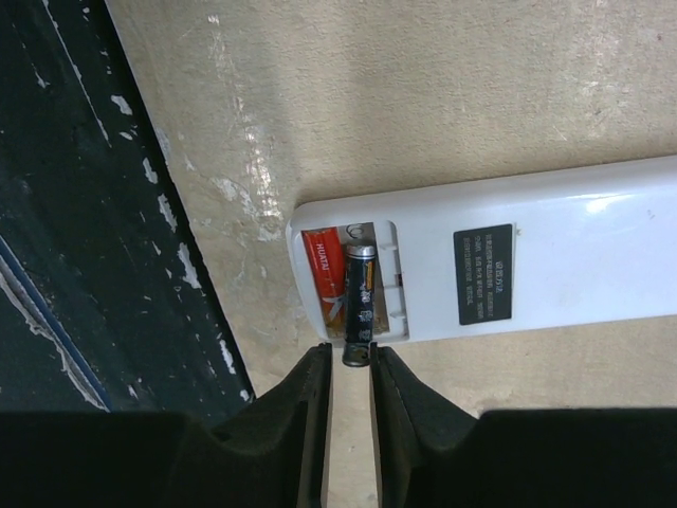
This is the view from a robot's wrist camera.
* **the spot at pixel <257, 111> depth:** 13 centimeters
* **distance camera to the spot at pixel <428, 297>:** 15 centimeters
* **Euclidean the spot at pixel <428, 297>–the spot at pixel <0, 71>:** 14 centimeters
* **camera range to the spot at pixel <347, 256>:** 14 centimeters
* **distance from camera to the spot at pixel <625, 95>:** 13 centimeters
